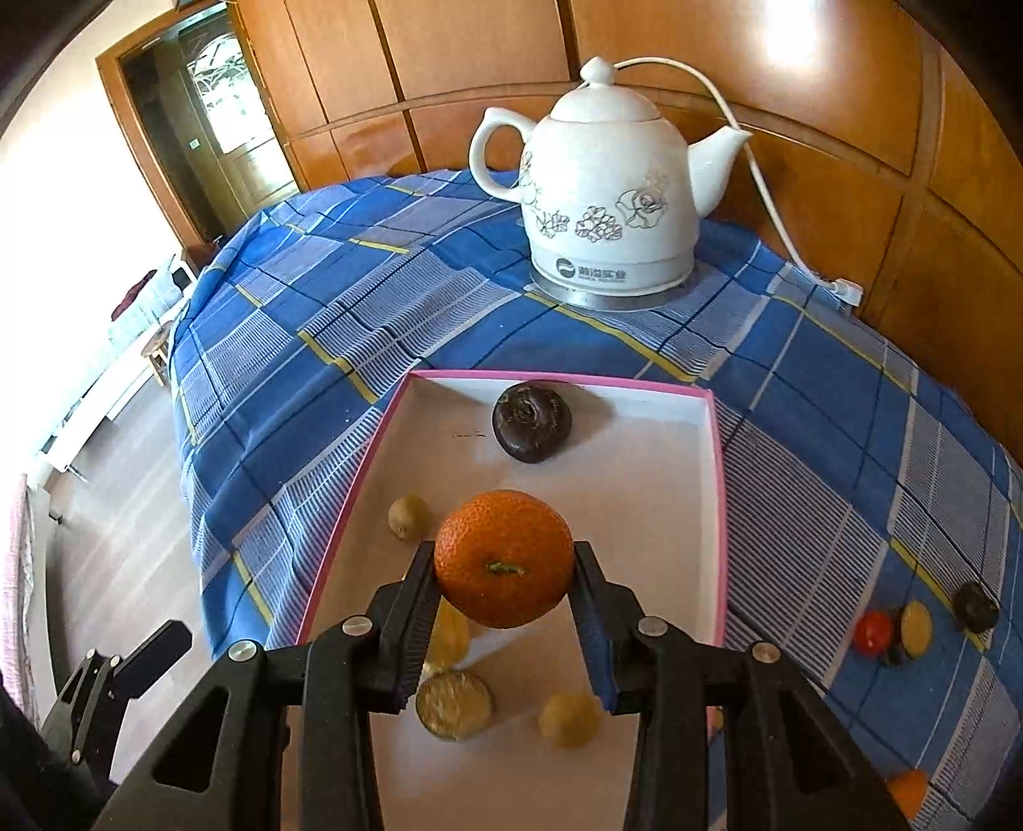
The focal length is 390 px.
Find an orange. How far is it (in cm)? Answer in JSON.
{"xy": [504, 558], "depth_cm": 10.1}
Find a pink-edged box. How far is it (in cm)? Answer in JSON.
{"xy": [717, 461], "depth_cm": 17.4}
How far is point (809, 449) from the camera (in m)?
0.196
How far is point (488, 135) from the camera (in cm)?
26.1
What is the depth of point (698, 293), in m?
0.291
